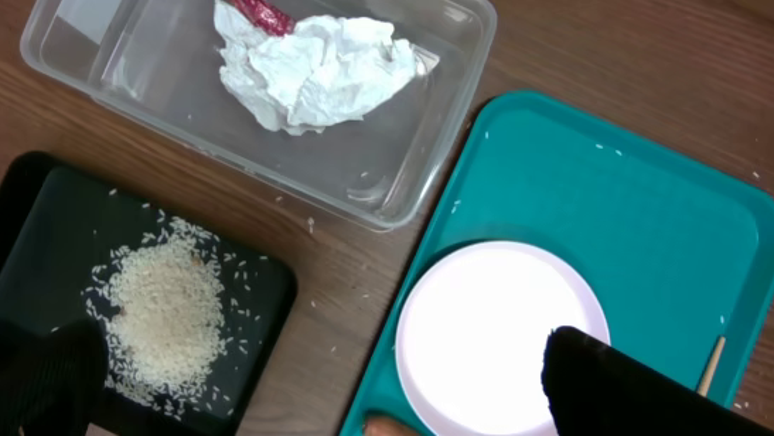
**Is a small rightward camera yaw a good way to centre the red wrapper?
a. no b. yes**
a

**With col = int(2 * x / width), which index would the red wrapper get, column 1 or column 0?
a. column 1 b. column 0**
b

